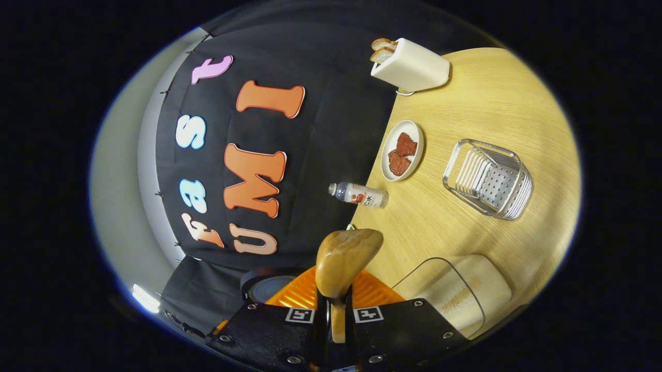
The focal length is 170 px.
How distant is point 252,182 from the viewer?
2.336 feet

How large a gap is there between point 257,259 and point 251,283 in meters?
0.72

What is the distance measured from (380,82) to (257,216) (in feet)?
3.07

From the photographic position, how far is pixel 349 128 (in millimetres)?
656

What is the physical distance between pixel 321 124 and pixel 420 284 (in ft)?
2.27

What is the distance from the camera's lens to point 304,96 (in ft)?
1.90

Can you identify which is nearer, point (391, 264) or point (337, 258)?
point (337, 258)

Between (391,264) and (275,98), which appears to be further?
(275,98)

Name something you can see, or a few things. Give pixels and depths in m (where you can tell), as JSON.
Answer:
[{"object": "wooden spoon", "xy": [347, 258], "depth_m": 0.083}, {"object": "wire chopstick holder", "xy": [489, 179]}, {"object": "wooden table", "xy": [497, 104]}, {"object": "small bottle", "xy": [359, 195], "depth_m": 0.483}]

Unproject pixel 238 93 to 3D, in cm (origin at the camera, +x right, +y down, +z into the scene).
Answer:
(-41.9, -48.4, 53.3)

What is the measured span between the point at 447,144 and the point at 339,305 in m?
0.37

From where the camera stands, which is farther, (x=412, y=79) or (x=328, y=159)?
(x=328, y=159)

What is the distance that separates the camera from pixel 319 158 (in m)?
0.70

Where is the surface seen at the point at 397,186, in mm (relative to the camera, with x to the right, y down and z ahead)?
(196, -12, 471)

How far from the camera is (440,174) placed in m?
0.30

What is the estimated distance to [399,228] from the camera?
16.18 inches

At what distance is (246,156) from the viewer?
659mm

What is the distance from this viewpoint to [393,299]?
0.251 feet
